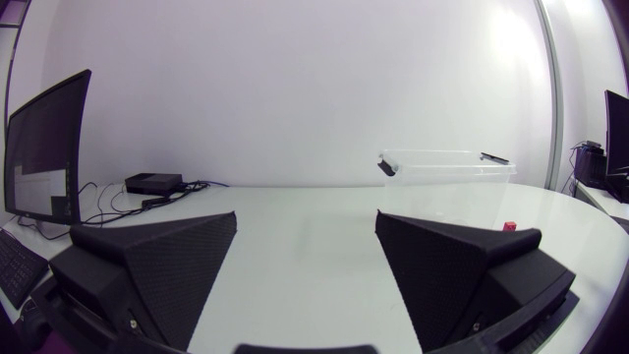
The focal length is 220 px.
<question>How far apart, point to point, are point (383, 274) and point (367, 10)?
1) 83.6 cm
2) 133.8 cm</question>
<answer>1)</answer>
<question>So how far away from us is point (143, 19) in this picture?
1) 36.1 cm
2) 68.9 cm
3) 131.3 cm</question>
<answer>2)</answer>
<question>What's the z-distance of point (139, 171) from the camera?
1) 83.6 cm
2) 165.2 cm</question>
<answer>1)</answer>
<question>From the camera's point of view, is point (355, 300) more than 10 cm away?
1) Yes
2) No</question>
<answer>1)</answer>
